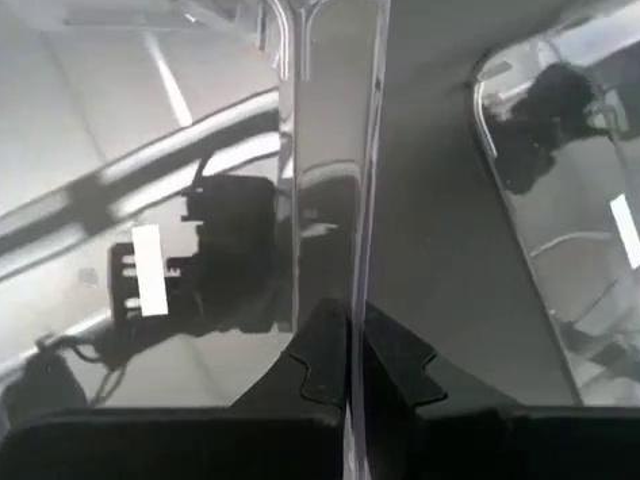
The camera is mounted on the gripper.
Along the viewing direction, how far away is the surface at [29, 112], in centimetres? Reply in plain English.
The distance between the lens and the surface at [29, 112] is 15.8 cm.
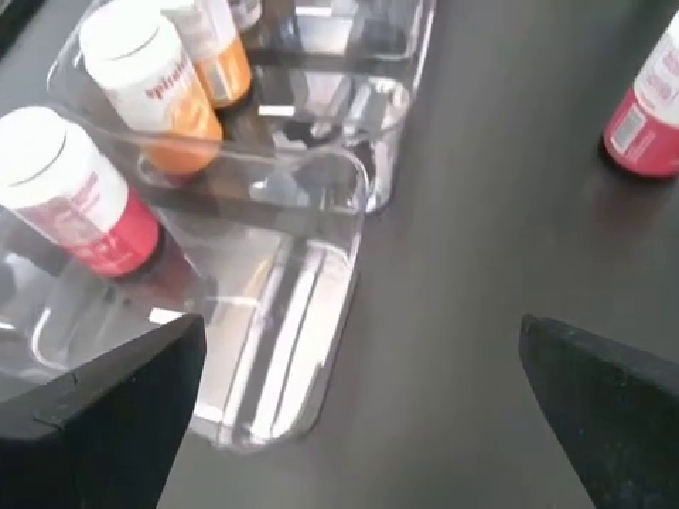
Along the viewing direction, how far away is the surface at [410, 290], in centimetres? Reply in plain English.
The distance between the lens and the surface at [410, 290] is 33.8 cm.
